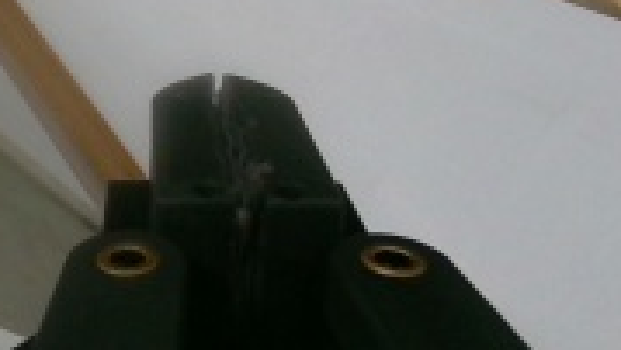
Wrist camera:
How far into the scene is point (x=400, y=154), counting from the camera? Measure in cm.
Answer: 27.9 cm
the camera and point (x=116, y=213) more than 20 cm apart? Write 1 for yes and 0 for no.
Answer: 0
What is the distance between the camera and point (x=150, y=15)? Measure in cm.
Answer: 30.9 cm
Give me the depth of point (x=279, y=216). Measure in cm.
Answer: 8.0 cm
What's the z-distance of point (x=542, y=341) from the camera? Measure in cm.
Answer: 24.4 cm
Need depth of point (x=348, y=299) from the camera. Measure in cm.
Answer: 7.1 cm
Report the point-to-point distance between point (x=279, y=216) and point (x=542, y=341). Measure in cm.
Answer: 18.3 cm
